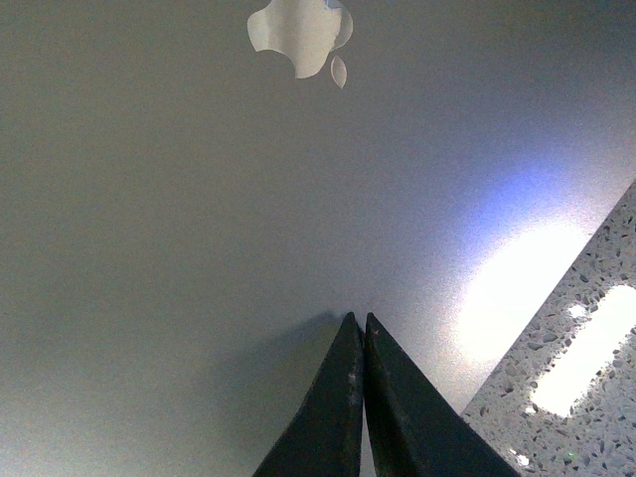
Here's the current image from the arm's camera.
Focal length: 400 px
| the lid at <199, 219> depth estimate | 104 millimetres |
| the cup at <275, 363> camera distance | Can't see any cup |
